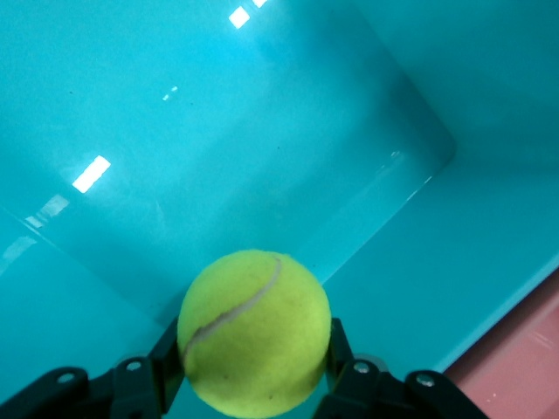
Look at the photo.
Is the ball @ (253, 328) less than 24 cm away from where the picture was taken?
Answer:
Yes.
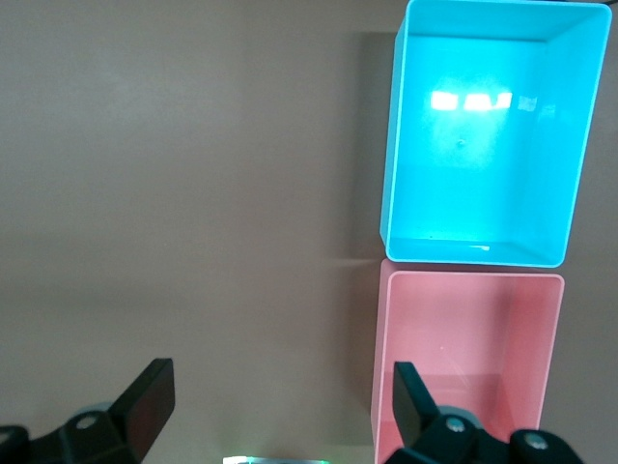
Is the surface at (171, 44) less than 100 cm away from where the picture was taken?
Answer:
Yes.
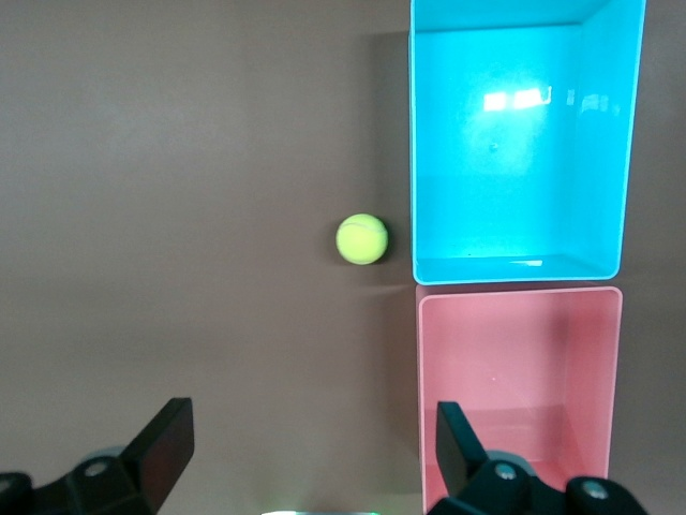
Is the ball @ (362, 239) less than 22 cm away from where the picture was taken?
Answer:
No.
